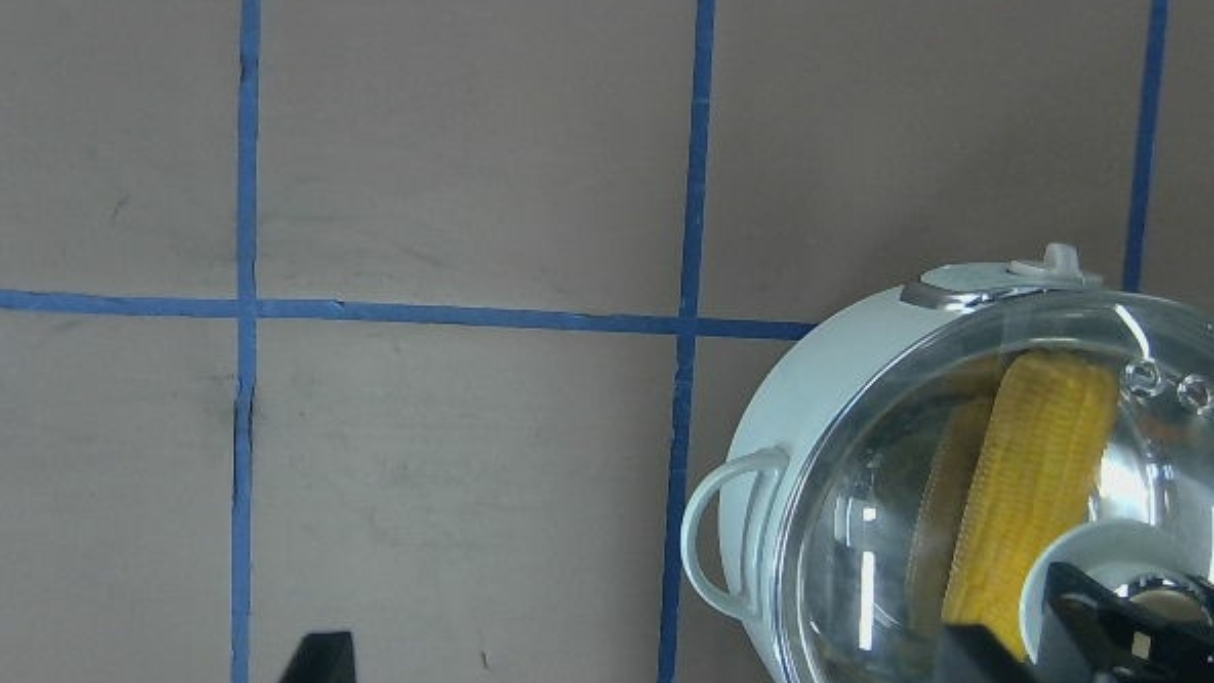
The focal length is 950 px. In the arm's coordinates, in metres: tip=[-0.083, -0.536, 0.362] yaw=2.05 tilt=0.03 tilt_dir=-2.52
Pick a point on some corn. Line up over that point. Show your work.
Corn: at (1057, 403)
Where the gripper would land: (589, 363)
Gap right in the image ≈ 0.210 m
Gap up in the image ≈ -0.009 m
Image right, in the arm's axes = (cos(yaw), sin(yaw)) = (cos(2.05), sin(2.05)) = (-0.461, 0.887)
Image up, in the arm's axes = (-sin(yaw), cos(yaw)) = (-0.887, -0.461)
Move = gap right * image right + gap up * image up = 0.210 * (-0.461, 0.887) + (-0.009) * (-0.887, -0.461) = (-0.089, 0.190) m
New position = tip + move = (-0.083, -0.536) + (-0.089, 0.190) = (-0.172, -0.346) m
Distance to move = sqrt((-0.089)^2 + 0.190^2) = 0.210 m
Lined up before the move (within 0.02 m)? 0.210 >= 0.02, so no
